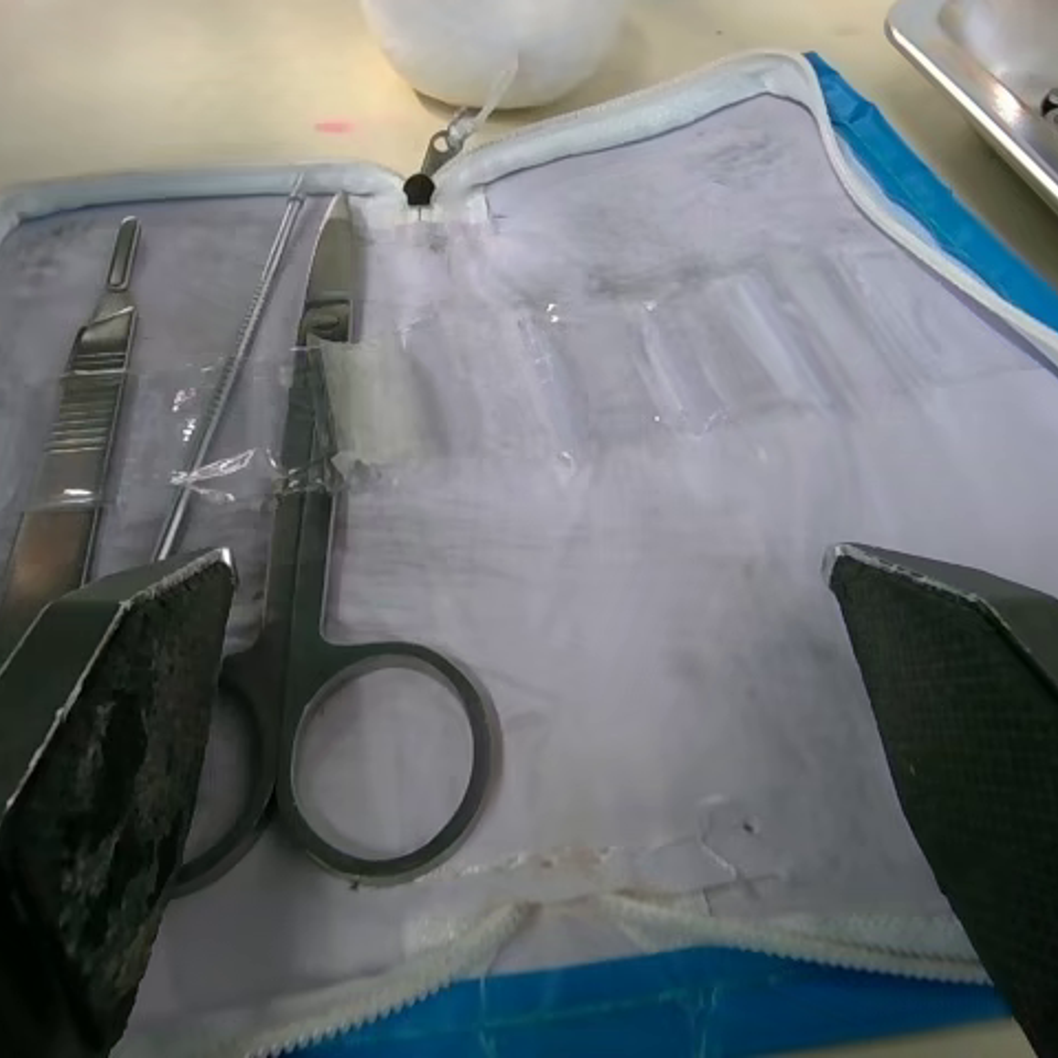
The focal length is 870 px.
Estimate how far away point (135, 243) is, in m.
0.156
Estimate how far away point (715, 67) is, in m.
0.173
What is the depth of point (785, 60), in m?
0.170
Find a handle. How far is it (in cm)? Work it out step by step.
Location: (338, 666)
Endpoints: (332, 871), (437, 653)
Apparent size = sqrt((437 - 332)**2 + (871 - 653)**2) = 242 px
True size ~ 2.7 cm
Distance from the camera = focal length * true size / apparent size = 870 * 2.7 / 242 = 9.7 cm
